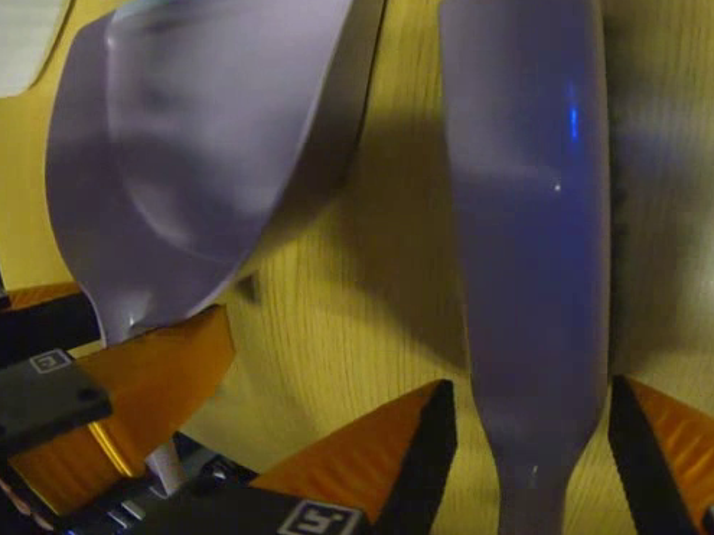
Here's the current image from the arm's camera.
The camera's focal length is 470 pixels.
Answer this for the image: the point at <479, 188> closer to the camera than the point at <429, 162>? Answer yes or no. Yes
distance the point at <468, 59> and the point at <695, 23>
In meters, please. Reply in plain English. Measured point to point, the point at <468, 59> and the point at <695, 23> are 0.075 metres apart.
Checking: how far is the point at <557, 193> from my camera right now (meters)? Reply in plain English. The estimated depth of the point at <557, 193> from the camera is 0.090 metres.
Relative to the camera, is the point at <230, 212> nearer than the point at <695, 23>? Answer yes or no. No
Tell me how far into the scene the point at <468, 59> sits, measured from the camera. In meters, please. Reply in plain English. From the lens, the point at <468, 59> is about 0.092 metres away.
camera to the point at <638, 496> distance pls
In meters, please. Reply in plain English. In this image, the depth of the point at <638, 496> is roughly 0.082 metres.
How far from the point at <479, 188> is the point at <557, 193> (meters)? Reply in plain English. The distance of the point at <557, 193> from the point at <479, 188> is about 0.017 metres.
